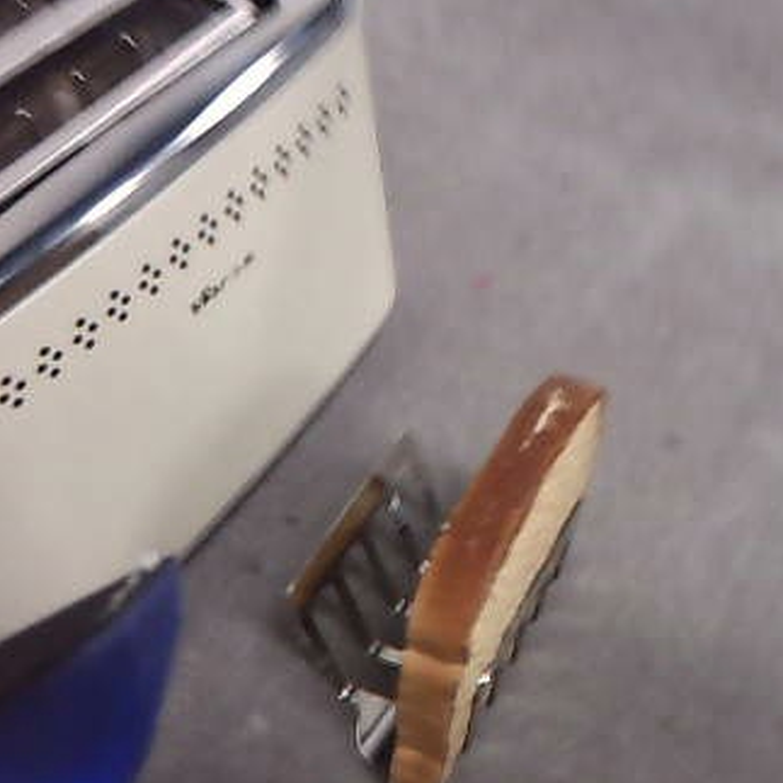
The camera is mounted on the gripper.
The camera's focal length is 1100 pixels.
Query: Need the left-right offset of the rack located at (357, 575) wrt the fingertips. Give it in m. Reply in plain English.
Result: To line the gripper up with the rack located at (357, 575), it needs to move 0.080 m left.
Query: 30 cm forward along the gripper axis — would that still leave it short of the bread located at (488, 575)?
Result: No
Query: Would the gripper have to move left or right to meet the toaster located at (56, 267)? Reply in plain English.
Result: The side of the gripper that the toaster located at (56, 267) is on is the left.
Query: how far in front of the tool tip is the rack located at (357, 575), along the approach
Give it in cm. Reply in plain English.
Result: The rack located at (357, 575) lies ahead of the gripper tips, along the gripper axis, by 26.8 cm.
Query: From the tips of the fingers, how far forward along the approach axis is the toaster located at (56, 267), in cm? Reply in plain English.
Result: In the gripper's forward direction, the gap from the tips to the toaster located at (56, 267) measures 18.6 cm.
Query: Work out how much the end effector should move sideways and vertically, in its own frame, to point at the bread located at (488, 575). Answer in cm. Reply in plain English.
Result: The sideways and vertical offset from the gripper's axis to the bread located at (488, 575) is 1.7 cm left and 7.1 cm down.
